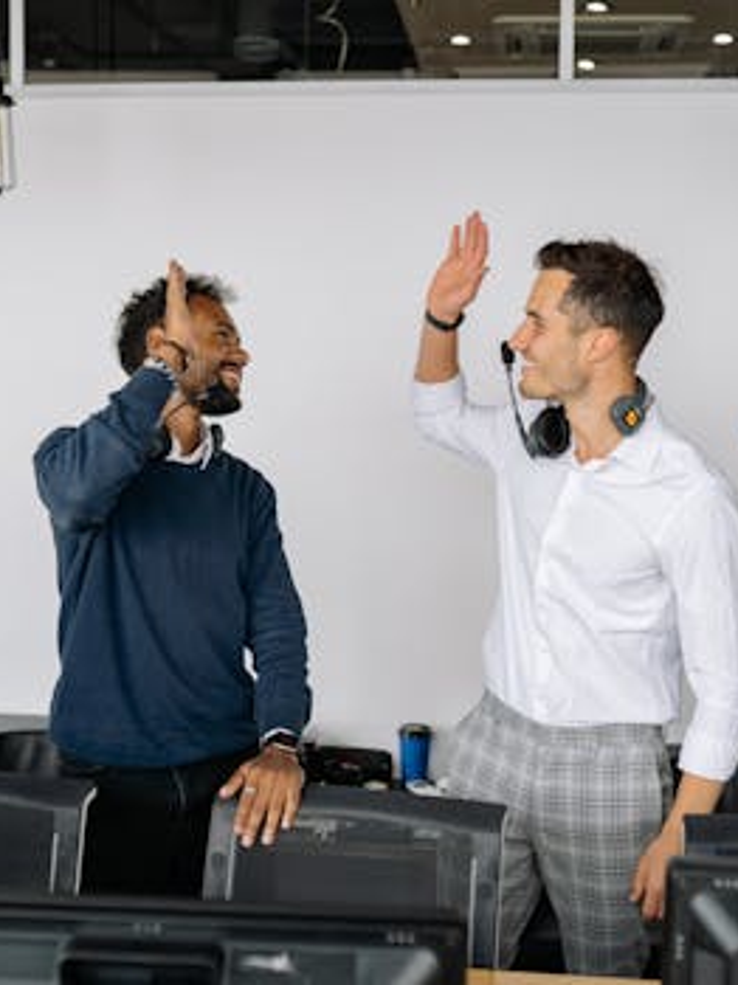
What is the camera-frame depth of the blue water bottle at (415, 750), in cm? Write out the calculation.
Edge pixels: (414, 722), (414, 785)
True span across the line of sight ≈ 18.3 cm
Span in pixels = 785 − 722 = 63 px
Focal length ≈ 1340 px
Distance from the camera = focal length × true span ÷ span in pixels = 1340 × 18.3 ÷ 63 = 389.2 cm
